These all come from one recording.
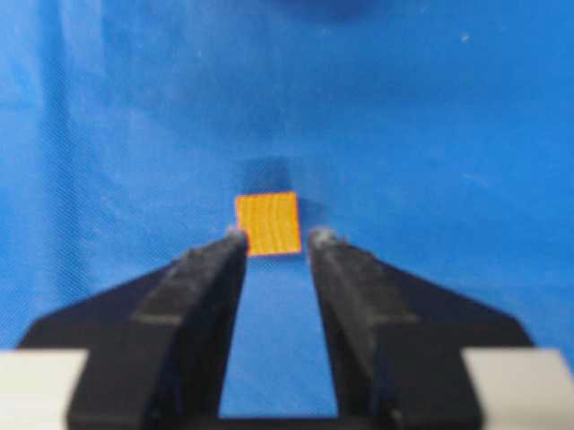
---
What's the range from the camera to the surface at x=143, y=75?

26.3 cm

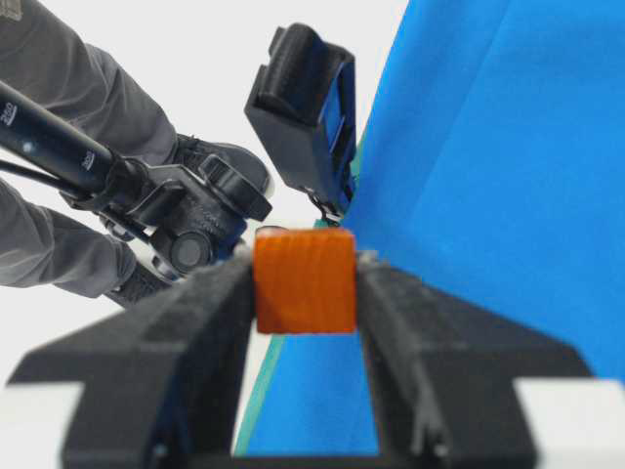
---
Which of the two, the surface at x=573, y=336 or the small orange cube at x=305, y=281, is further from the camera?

the surface at x=573, y=336

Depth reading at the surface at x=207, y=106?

146.6 cm

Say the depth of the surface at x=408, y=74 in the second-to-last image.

26.4 cm

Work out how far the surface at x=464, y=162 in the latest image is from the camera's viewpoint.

44.9 cm

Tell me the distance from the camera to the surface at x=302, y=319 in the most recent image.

15.6 cm

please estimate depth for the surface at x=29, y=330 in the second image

150.2 cm

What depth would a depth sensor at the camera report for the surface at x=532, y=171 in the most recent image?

44.0 cm

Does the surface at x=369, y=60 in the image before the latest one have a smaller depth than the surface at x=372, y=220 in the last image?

yes

